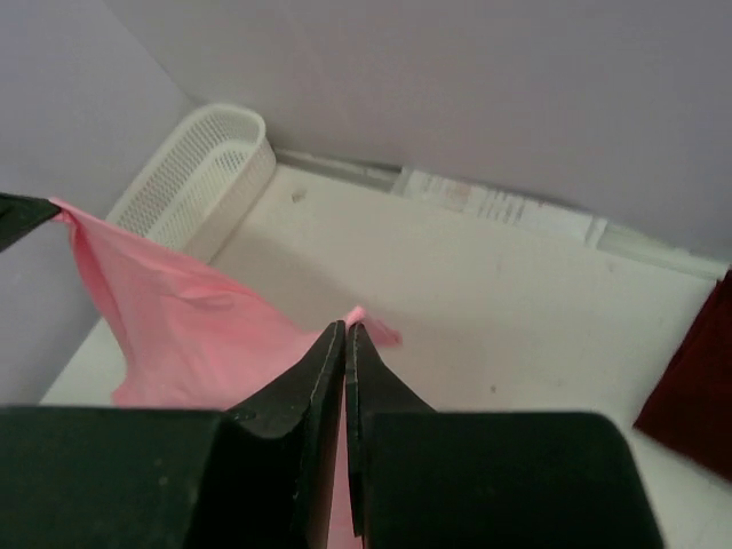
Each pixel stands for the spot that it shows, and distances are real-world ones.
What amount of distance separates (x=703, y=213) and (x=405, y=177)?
0.410 meters

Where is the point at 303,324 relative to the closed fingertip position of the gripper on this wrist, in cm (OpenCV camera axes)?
(-8.8, 4.8, 52.2)

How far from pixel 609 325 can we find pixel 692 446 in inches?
5.93

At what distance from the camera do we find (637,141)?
0.451m

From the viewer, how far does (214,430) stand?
3.3 cm

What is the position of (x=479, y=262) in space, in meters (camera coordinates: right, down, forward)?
(0.155, -0.026, 0.611)

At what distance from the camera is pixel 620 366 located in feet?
1.613

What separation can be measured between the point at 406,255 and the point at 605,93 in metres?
0.323

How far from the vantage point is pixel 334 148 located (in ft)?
2.639

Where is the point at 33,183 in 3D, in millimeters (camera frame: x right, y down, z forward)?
(-552, -162, 735)

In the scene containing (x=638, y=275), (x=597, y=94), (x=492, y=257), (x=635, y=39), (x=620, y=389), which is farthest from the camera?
(x=492, y=257)

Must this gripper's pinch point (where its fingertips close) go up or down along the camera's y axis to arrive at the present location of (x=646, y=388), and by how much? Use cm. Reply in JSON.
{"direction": "down", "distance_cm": 9.7}

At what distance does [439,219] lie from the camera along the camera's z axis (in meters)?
0.667

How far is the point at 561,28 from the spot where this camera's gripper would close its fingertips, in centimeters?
38.4

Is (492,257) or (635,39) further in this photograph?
(492,257)

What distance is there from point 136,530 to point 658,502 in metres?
0.534

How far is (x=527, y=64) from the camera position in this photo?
17.37 inches

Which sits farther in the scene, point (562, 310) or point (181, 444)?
point (562, 310)

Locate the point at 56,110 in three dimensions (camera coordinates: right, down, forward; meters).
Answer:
(-0.507, -0.280, 0.724)

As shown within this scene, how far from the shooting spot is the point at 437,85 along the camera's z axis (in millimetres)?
532

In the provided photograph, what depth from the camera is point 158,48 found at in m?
0.782

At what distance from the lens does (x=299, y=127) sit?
0.799m

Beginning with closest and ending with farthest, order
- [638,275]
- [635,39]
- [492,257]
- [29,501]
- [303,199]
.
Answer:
[29,501] → [635,39] → [638,275] → [492,257] → [303,199]

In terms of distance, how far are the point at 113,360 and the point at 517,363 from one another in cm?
68.0

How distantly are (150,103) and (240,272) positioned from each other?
0.381 metres

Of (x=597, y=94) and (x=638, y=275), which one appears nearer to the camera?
(x=597, y=94)

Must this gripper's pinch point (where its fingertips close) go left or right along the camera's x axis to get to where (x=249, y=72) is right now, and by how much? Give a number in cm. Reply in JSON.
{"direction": "left", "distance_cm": 18.1}
